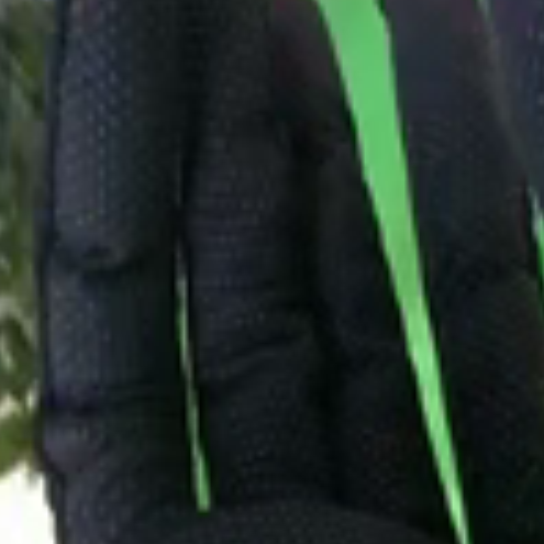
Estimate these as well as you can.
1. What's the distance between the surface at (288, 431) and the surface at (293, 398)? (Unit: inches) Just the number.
0.1
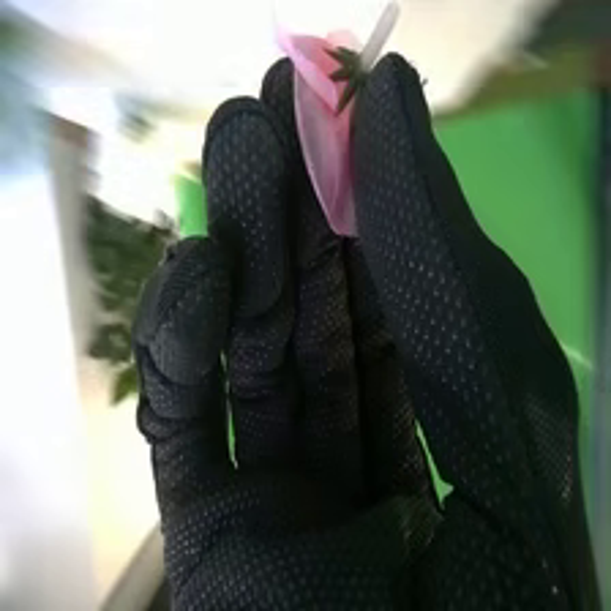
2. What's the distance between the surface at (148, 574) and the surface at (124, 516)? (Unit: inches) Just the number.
20.8
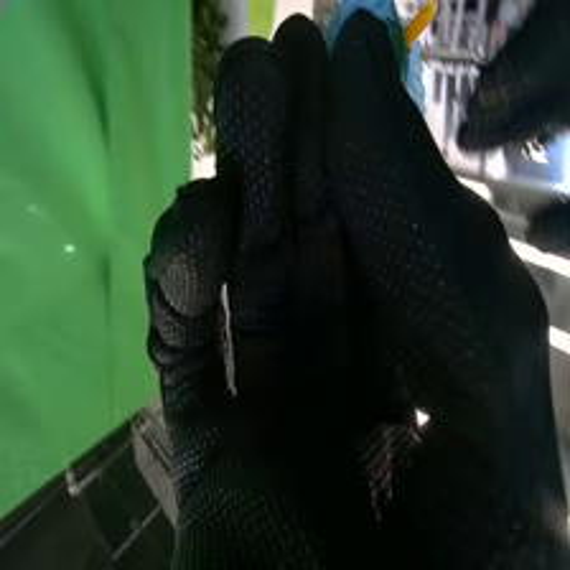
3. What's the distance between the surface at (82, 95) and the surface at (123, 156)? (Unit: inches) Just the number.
7.4
